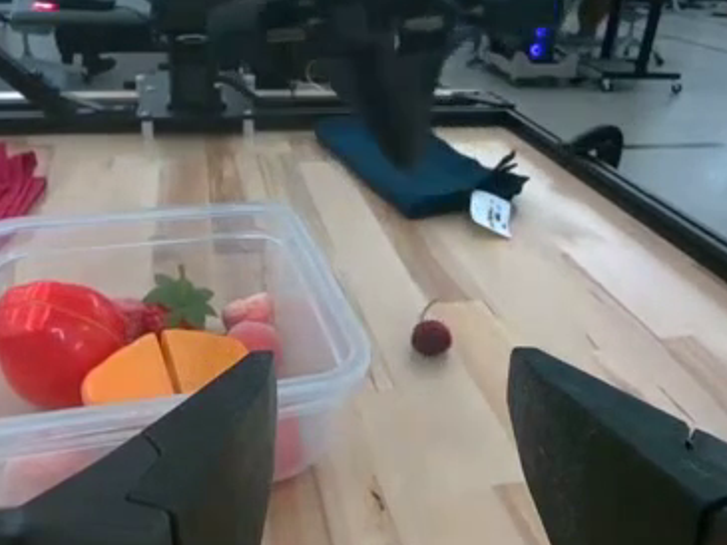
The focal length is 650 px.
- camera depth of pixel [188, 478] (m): 0.063
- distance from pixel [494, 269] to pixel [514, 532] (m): 0.229
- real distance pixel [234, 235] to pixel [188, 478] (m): 0.309
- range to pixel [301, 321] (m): 0.321
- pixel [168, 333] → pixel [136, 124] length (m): 0.460
